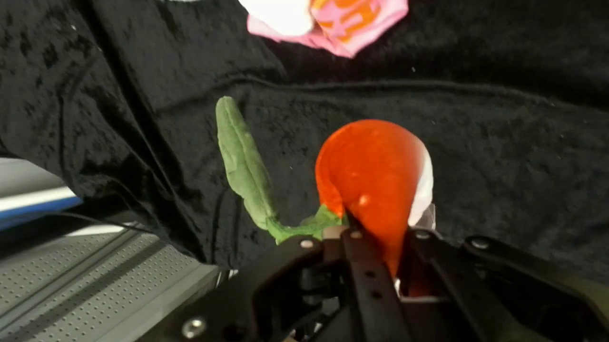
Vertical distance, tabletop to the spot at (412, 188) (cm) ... 19.5
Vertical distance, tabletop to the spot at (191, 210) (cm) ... 0.0
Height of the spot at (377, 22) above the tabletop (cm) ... 3.1
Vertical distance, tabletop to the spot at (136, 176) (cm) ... 1.9
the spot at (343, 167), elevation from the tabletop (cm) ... 19.5
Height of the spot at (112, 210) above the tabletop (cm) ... 6.1
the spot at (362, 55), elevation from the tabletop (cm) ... 0.0
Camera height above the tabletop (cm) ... 34.1
